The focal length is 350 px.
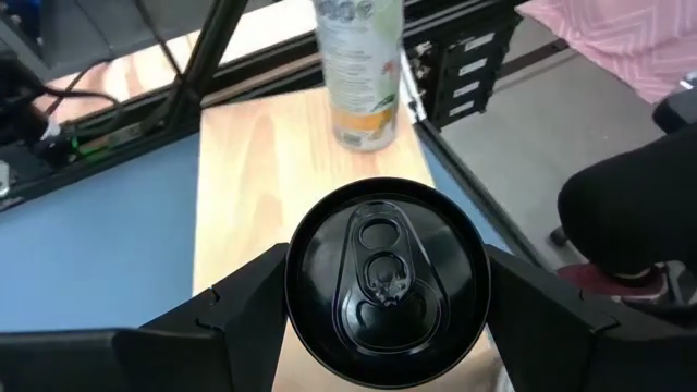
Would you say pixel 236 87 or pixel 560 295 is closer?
pixel 560 295

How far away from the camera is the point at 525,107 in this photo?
147.4cm

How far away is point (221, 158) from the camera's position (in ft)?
1.159

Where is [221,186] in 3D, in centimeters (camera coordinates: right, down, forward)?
(-12.3, -1.1, 33.3)

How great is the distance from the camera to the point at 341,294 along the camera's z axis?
0.093 metres

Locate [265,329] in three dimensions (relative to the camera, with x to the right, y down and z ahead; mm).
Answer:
(-20, 30, 79)

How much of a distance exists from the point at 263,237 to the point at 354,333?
0.223 m

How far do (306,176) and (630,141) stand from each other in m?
1.491

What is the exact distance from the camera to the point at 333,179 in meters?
0.329

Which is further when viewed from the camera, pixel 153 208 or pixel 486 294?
pixel 153 208

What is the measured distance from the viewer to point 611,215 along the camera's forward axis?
516mm

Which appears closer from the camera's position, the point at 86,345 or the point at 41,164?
the point at 86,345

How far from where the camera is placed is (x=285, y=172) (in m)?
0.337

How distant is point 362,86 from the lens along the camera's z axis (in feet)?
0.878

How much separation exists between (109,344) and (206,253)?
278mm

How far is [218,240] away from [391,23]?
0.717 ft

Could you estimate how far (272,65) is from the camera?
0.433 meters

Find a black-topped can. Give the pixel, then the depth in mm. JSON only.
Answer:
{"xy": [387, 285], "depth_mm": 89}
